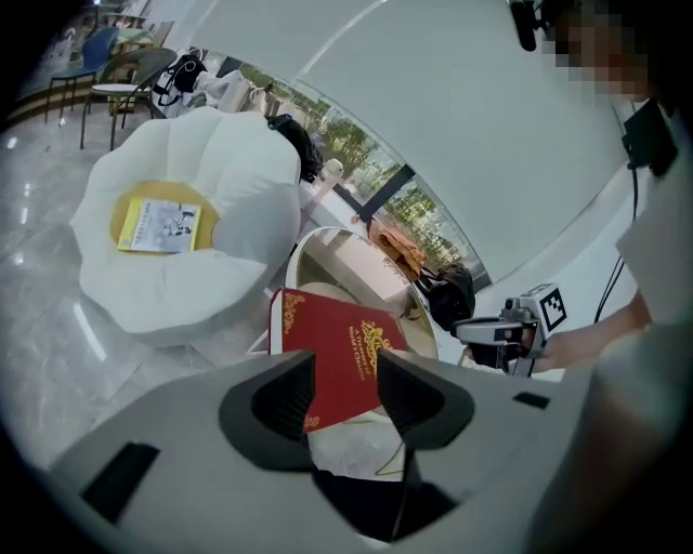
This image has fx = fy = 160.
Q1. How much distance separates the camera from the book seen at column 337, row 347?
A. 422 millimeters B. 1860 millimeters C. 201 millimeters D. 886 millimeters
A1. C. 201 millimeters

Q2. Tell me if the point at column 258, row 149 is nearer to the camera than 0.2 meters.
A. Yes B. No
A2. B. No

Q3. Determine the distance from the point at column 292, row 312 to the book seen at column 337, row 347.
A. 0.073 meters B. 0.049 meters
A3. A. 0.073 meters

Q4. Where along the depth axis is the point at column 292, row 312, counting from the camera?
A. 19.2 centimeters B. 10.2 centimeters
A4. A. 19.2 centimeters

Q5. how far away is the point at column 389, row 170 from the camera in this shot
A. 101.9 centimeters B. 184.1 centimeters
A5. A. 101.9 centimeters

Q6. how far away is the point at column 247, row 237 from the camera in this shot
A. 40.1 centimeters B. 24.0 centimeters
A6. A. 40.1 centimeters

